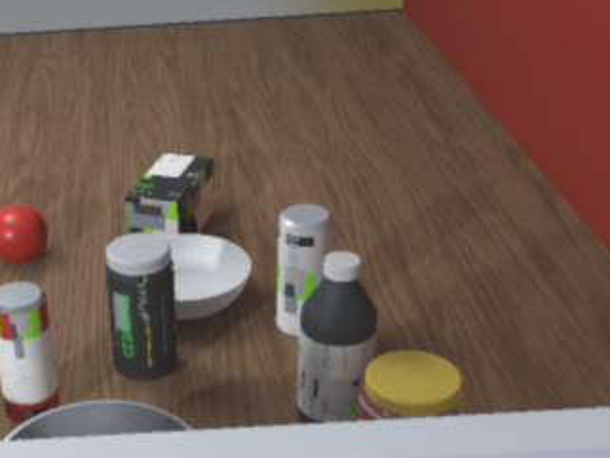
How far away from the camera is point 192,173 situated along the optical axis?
49.34 inches

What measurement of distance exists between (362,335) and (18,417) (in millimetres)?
329

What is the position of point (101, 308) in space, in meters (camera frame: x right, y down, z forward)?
(-0.227, 0.088, 1.107)

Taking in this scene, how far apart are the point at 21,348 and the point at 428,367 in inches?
14.02

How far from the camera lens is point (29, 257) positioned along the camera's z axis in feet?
3.856

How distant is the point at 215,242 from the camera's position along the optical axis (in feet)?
3.803

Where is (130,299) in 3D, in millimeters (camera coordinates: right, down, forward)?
(-164, 65, 936)

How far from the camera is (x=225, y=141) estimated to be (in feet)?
5.043

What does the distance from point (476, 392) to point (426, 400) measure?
0.601 feet

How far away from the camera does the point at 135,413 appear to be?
804 mm

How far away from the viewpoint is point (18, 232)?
45.44 inches

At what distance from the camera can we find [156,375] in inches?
38.62

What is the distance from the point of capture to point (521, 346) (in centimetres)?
106.7

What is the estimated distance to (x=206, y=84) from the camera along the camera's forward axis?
5.770 feet

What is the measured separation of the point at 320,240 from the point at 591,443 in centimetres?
68.7

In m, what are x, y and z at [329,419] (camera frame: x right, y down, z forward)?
(0.023, 0.173, 0.915)

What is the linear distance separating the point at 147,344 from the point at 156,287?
63mm

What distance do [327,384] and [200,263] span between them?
0.318m
